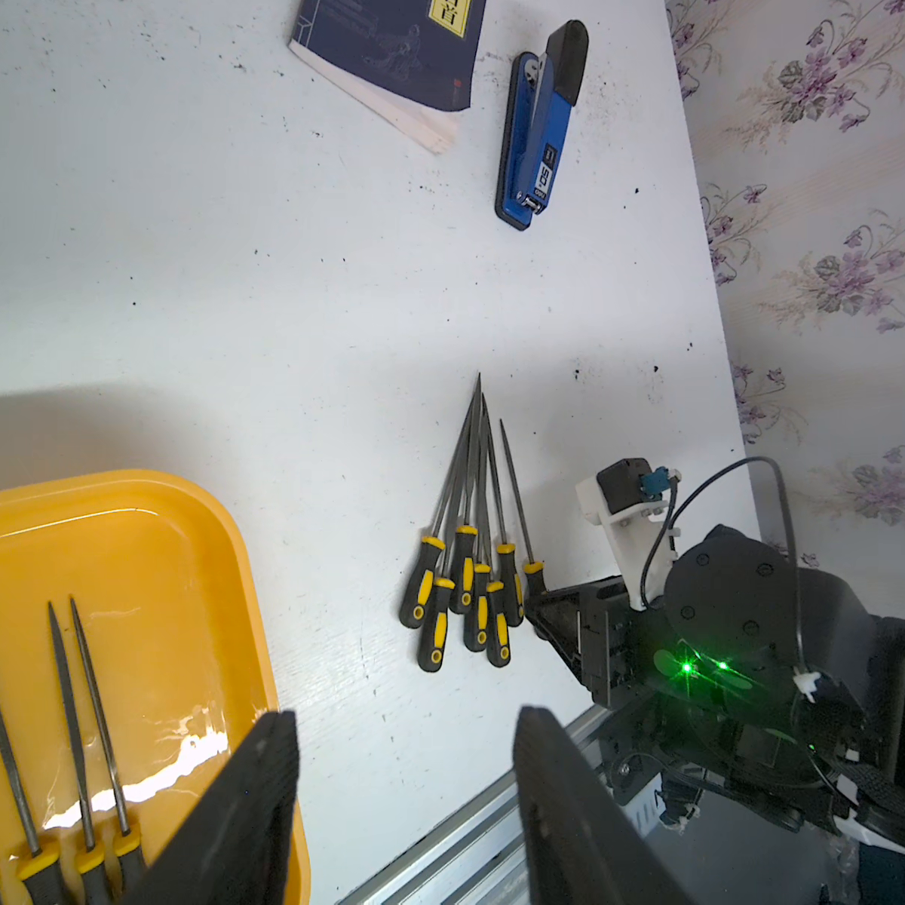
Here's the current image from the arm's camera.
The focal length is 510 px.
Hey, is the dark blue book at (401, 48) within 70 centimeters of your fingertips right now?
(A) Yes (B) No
A
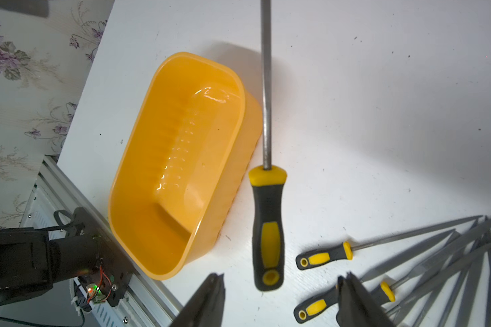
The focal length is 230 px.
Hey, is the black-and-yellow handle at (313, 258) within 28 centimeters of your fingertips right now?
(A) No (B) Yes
B
